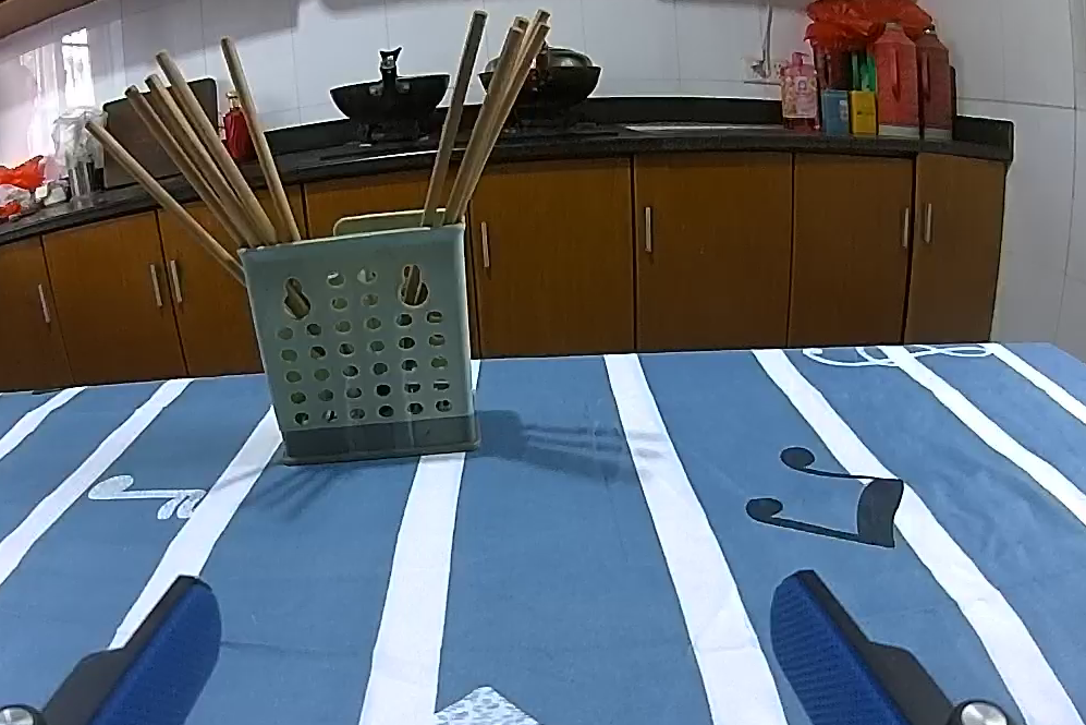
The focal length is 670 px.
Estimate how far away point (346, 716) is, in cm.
23.2
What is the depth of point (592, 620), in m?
0.275
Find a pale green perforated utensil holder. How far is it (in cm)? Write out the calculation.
Location: (364, 367)
Edges: (259, 344), (469, 329)
Span in pixels = sqrt((469 - 259)**2 + (344 - 329)**2) = 211 px
Physical span ~ 12.8 cm
Distance = focal length * physical span / span in pixels = 670 * 12.8 / 211 = 40.6 cm
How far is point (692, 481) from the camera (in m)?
0.373
